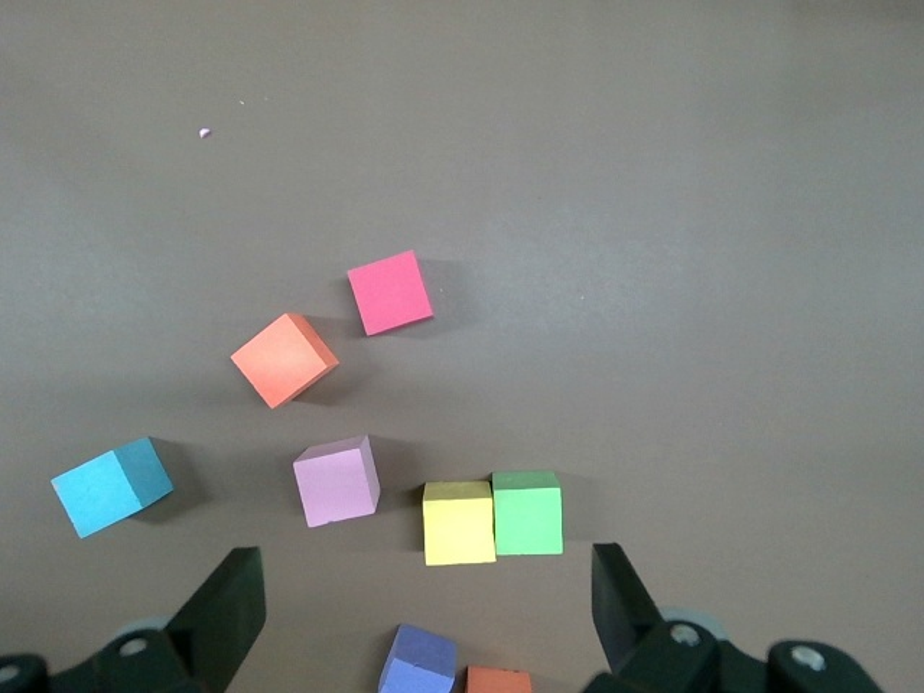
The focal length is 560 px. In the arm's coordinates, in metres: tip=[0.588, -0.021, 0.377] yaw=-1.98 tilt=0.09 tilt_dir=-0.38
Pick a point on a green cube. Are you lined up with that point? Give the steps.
Green cube: pixel (527, 497)
Going straight down, the gripper lands at: (451, 399)
Gap right in the picture ≈ 0.067 m
Gap up in the picture ≈ -0.081 m
Picture right, in the arm's axes = (cos(yaw), sin(yaw)) = (cos(-1.98), sin(-1.98)) = (-0.398, -0.917)
Picture up, in the arm's axes = (-sin(yaw), cos(yaw)) = (0.917, -0.398)
Move = gap right · picture right + gap up · picture up = 0.067 · (-0.398, -0.917) + (-0.081) · (0.917, -0.398) = (-0.101, -0.029) m
Target = tip + move = (0.588, -0.021) + (-0.101, -0.029) = (0.487, -0.050) m
Length of the move = √((-0.101)² + (-0.029)²) = 0.105 m
Lined up (within 0.02 m)? 0.105 ≥ 0.02, so no
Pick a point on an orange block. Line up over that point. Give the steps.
Orange block: pixel (286, 357)
Going straight down, the gripper lands at: (451, 399)
Gap right in the picture ≈ -0.140 m
Gap up in the picture ≈ 0.046 m
Picture right, in the arm's axes = (cos(yaw), sin(yaw)) = (cos(-1.98), sin(-1.98)) = (-0.398, -0.917)
Picture up, in the arm's axes = (-sin(yaw), cos(yaw)) = (0.917, -0.398)
Move = gap right · picture right + gap up · picture up = -0.140 · (-0.398, -0.917) + 0.046 · (0.917, -0.398) = (0.098, 0.110) m
Target = tip + move = (0.588, -0.021) + (0.098, 0.110) = (0.686, 0.089) m
Length of the move = √(0.098² + 0.110²) = 0.147 m
Lined up before the move (within 0.02 m)? 0.147 ≥ 0.02, so no
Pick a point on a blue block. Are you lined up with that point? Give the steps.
Blue block: pixel (117, 484)
Going straight down, the gripper lands at: (451, 399)
Gap right in the picture ≈ -0.292 m
Gap up in the picture ≈ -0.063 m
Picture right, in the arm's axes = (cos(yaw), sin(yaw)) = (cos(-1.98), sin(-1.98)) = (-0.398, -0.917)
Picture up, in the arm's axes = (-sin(yaw), cos(yaw)) = (0.917, -0.398)
Move = gap right · picture right + gap up · picture up = -0.292 · (-0.398, -0.917) + (-0.063) · (0.917, -0.398) = (0.058, 0.293) m
Target = tip + move = (0.588, -0.021) + (0.058, 0.293) = (0.646, 0.272) m
Length of the move = √(0.058² + 0.293²) = 0.299 m
Lined up (within 0.02 m)? 0.299 ≥ 0.02, so no
